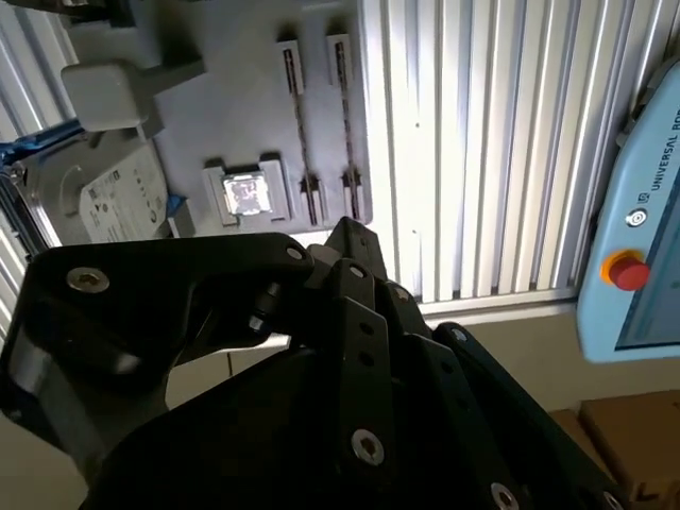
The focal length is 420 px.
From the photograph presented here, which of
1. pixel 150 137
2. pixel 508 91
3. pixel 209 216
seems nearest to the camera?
pixel 150 137

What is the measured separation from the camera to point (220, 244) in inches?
4.00

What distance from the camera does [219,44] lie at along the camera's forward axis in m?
0.30

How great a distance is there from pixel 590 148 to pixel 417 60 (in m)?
0.17

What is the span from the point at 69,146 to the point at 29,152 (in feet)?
0.10

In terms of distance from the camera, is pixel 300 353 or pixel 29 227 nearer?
pixel 300 353

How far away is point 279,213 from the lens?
36.2 cm

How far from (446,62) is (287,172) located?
0.498ft

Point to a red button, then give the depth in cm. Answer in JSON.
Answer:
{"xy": [629, 274], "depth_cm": 35.9}

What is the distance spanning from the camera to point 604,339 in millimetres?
420

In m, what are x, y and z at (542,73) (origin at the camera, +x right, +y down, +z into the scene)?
(0.159, -0.141, 0.326)

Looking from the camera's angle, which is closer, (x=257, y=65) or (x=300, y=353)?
(x=300, y=353)

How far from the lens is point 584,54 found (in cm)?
32.0

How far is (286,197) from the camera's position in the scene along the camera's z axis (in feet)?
1.17

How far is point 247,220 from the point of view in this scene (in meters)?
0.37

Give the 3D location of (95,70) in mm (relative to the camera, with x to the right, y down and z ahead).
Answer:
(-109, -82, 186)

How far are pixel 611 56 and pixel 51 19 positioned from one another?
41.8cm

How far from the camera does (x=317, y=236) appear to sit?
1.274 feet
